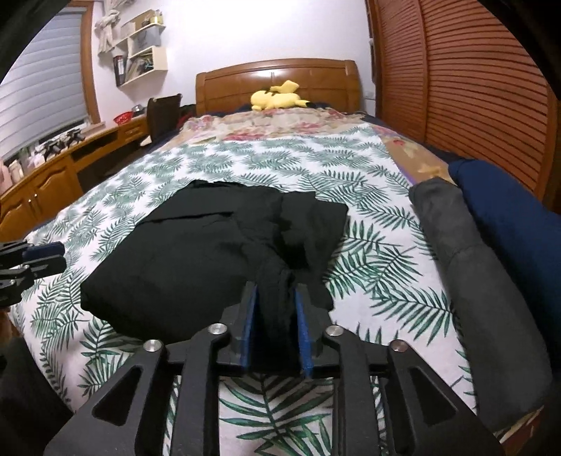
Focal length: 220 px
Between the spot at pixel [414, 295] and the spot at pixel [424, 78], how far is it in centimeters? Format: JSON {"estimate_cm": 98.4}
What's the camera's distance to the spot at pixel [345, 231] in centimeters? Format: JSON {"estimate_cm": 31.4}
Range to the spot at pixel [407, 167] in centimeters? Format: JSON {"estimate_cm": 45.5}
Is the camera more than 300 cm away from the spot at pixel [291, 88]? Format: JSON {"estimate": false}
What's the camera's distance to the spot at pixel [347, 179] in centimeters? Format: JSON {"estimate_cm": 44.8}
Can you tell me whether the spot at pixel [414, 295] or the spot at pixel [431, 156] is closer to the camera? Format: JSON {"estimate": "spot at pixel [414, 295]"}
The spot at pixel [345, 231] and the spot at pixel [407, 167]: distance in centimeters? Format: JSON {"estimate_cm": 31.7}
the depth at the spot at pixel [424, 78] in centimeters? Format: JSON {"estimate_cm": 58.3}
